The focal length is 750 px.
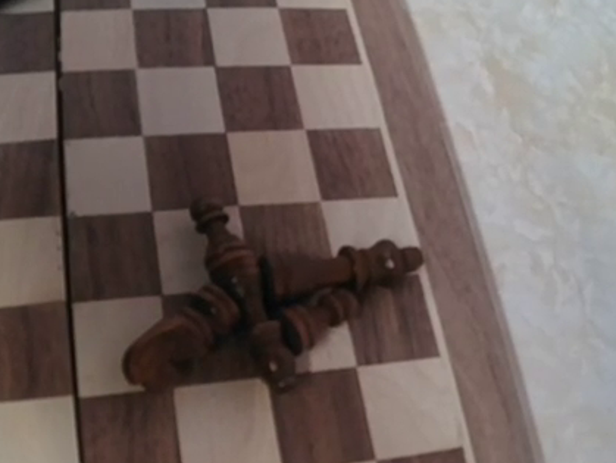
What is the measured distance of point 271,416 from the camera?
224 mm

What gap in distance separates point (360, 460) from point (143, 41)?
0.173 meters

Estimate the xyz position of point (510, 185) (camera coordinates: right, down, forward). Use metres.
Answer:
(0.087, -0.020, 0.319)

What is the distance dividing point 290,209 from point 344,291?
0.126ft

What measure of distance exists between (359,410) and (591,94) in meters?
0.216

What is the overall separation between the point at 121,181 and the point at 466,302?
0.414 feet

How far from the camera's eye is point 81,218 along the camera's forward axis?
241 millimetres

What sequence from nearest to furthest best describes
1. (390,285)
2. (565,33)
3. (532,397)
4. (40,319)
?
(40,319)
(390,285)
(532,397)
(565,33)

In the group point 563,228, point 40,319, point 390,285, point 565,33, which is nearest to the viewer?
point 40,319

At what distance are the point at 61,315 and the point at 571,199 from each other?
0.723ft

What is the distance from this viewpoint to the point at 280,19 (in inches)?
11.85

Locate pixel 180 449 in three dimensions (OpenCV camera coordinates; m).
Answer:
(-0.038, 0.064, 0.214)

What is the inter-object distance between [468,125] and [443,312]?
108 mm

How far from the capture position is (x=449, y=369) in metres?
0.245

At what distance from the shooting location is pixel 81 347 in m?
0.221

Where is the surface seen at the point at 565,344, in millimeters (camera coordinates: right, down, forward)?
(102, 44, 289)

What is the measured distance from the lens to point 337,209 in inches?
10.41

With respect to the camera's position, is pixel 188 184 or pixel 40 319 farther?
pixel 188 184

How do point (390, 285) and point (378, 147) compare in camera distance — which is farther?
point (378, 147)

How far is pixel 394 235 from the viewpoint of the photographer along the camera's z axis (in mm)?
265

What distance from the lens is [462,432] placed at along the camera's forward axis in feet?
0.774

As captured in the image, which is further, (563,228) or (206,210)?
(563,228)

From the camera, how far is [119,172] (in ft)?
0.826
